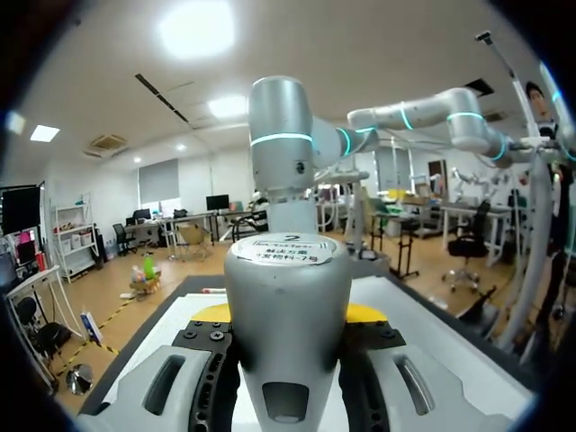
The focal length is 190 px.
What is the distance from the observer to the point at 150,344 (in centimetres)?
23.7

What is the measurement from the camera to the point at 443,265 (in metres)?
2.02

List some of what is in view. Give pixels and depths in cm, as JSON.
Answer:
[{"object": "probe", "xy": [288, 332], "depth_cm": 6.1}]

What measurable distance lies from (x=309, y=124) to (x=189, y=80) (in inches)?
97.78

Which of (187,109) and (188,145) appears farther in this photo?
(188,145)

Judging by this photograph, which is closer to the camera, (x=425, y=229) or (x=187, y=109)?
(x=187, y=109)

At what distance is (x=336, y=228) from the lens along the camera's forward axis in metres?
4.54

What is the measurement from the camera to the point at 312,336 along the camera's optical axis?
0.205 ft

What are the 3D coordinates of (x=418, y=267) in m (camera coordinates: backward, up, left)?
(-2.137, -0.611, -1.699)

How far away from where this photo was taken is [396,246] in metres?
2.97

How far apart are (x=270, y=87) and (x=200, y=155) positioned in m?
5.25

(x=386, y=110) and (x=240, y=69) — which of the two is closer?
(x=386, y=110)

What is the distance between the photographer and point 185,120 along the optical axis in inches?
104.90

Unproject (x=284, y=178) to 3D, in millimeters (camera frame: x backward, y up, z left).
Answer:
(-255, 60, 11)

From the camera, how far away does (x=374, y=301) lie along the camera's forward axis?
388mm

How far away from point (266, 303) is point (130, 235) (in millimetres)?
6034

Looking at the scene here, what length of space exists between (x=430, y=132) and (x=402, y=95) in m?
1.80

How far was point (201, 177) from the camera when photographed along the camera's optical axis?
15.201ft
